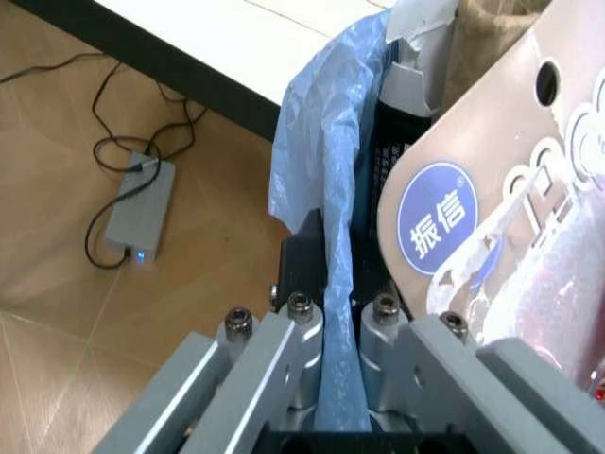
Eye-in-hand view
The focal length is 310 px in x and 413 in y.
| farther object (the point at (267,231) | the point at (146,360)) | the point at (267,231) |
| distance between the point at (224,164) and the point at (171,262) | 13.9 inches |
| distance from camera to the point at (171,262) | 37.1 inches |
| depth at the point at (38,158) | 35.8 inches |
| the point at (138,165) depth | 38.5 inches |
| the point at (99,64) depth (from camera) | 43.8 inches |
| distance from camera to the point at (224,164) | 45.4 inches |
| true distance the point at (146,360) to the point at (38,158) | 22.5 inches |
